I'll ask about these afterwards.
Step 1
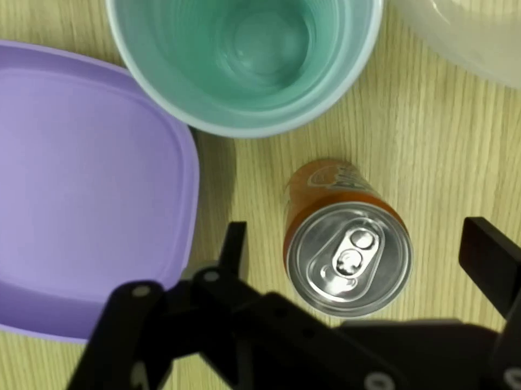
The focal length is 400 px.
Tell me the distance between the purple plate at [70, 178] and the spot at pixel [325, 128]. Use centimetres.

17.5 cm

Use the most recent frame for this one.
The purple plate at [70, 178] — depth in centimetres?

27.7 cm

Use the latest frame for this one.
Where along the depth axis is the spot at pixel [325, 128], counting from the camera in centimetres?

25.9 cm

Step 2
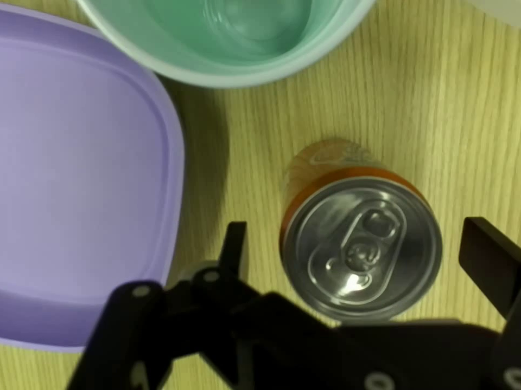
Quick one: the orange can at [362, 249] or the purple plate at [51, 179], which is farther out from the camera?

the purple plate

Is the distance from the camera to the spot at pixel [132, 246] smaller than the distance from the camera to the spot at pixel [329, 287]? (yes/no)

no

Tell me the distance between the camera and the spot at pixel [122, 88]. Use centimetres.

23.0 cm

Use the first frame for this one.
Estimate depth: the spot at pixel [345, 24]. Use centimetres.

16.4 cm

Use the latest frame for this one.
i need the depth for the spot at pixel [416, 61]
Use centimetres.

21.5 cm

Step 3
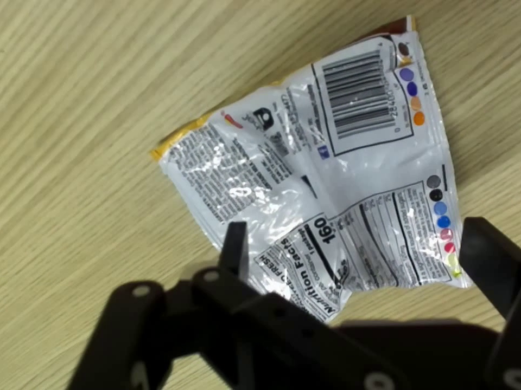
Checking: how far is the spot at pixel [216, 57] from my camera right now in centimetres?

18.0 cm

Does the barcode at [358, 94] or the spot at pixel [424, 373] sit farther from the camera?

the barcode at [358, 94]

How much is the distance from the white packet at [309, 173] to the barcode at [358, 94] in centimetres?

4.2 cm

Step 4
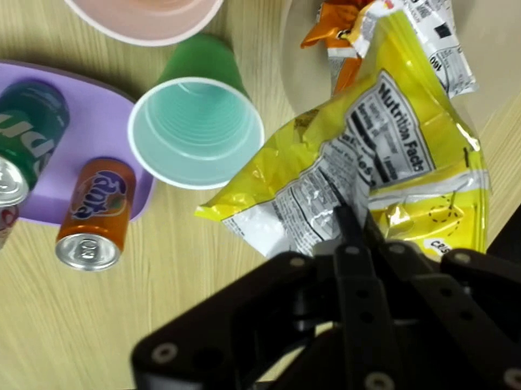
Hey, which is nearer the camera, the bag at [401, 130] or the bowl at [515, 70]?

the bag

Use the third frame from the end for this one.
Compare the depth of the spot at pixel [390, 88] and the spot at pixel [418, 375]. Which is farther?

the spot at pixel [390, 88]

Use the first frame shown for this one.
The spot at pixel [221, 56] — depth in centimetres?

25.1 cm

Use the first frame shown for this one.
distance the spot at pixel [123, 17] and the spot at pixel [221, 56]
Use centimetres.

12.4 cm

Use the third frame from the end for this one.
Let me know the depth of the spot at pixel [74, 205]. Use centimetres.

24.9 cm

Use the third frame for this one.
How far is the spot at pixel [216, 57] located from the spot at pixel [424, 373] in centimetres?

15.0 cm

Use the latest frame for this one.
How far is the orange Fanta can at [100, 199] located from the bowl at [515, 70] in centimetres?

38.3 cm

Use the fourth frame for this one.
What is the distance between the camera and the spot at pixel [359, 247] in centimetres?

13.0 cm

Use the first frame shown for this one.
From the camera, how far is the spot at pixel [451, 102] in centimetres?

24.9 cm

